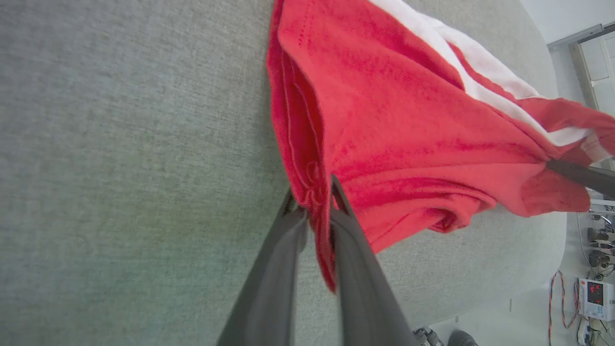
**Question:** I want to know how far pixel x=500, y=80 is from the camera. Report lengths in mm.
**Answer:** 255 millimeters

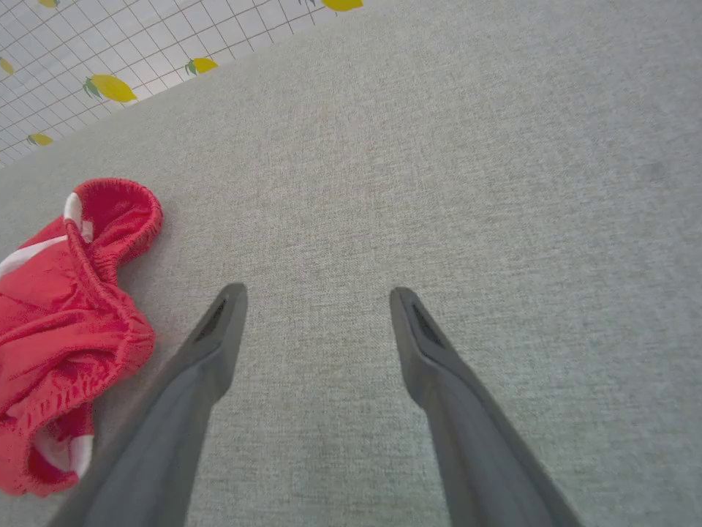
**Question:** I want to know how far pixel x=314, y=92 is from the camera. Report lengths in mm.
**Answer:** 230 millimeters

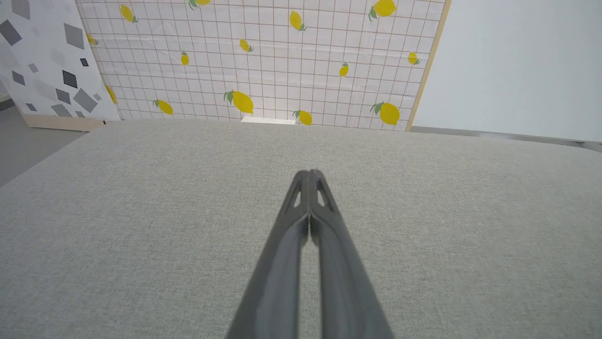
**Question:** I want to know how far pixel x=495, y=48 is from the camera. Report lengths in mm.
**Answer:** 837 millimeters

